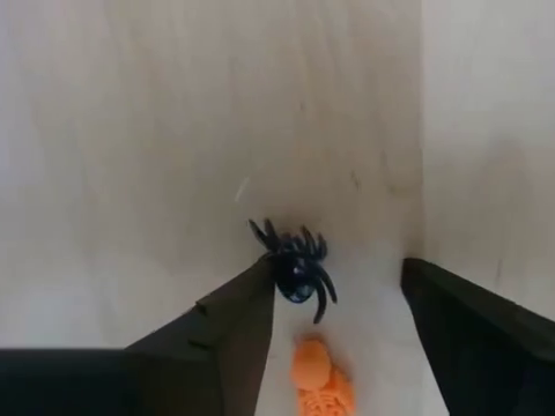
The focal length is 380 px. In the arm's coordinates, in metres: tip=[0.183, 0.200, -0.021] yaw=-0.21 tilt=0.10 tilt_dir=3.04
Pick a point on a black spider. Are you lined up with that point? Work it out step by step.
Black spider: at (297, 265)
Going straight down, the gripper lands at: (341, 264)
Error right in the image ≈ -0.012 m
Error up in the image ≈ 0.005 m
Image right, in the arm's axes = (cos(yaw), sin(yaw)) = (cos(-0.21), sin(-0.21)) = (0.978, -0.208)
Image up, in the arm's axes = (-sin(yaw), cos(yaw)) = (0.208, 0.978)
Move = error right × image right + error up × image up = -0.012 × (0.978, -0.208) + 0.005 × (0.208, 0.978) = (-0.011, 0.007) m
New position = tip + move = (0.183, 0.200) + (-0.011, 0.007) = (0.172, 0.207) m
Distance to move = √((-0.011)² + 0.007²) = 0.013 m
Lined up (within 0.02 m)? 0.013 < 0.02, so yes
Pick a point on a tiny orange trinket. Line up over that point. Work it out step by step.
Tiny orange trinket: at (320, 379)
Going straight down, the gripper lands at: (341, 264)
Error right in the image ≈ -0.005 m
Error up in the image ≈ -0.033 m
Image right, in the arm's axes = (cos(yaw), sin(yaw)) = (cos(-0.21), sin(-0.21)) = (0.978, -0.208)
Image up, in the arm's axes = (-sin(yaw), cos(yaw)) = (0.208, 0.978)
Move = error right × image right + error up × image up = -0.005 × (0.978, -0.208) + (-0.033) × (0.208, 0.978) = (-0.012, -0.031) m
New position = tip + move = (0.183, 0.200) + (-0.012, -0.031) = (0.171, 0.169) m
Distance to move = √((-0.012)² + (-0.031)²) = 0.033 m
Lined up before the move (within 0.02 m)? 0.033 ≥ 0.02, so no
